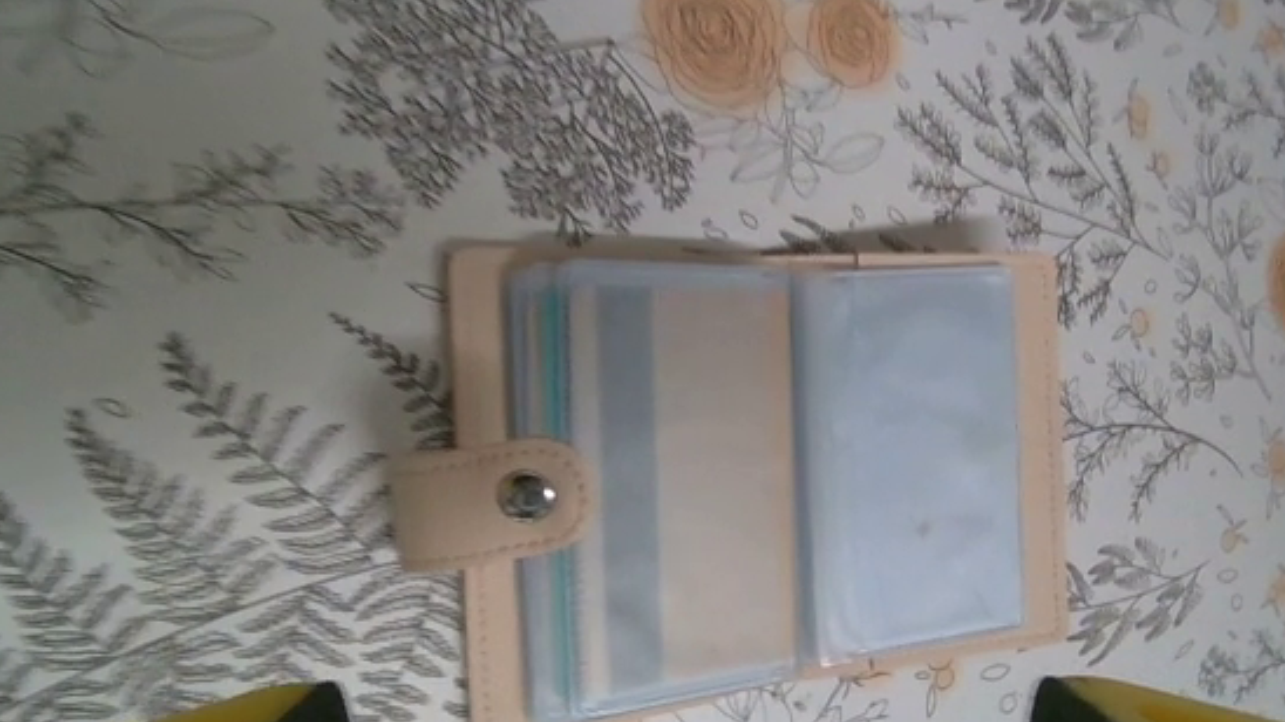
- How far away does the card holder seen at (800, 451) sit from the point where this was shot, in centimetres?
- 21.8 centimetres
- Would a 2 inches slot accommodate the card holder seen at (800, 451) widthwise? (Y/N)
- N
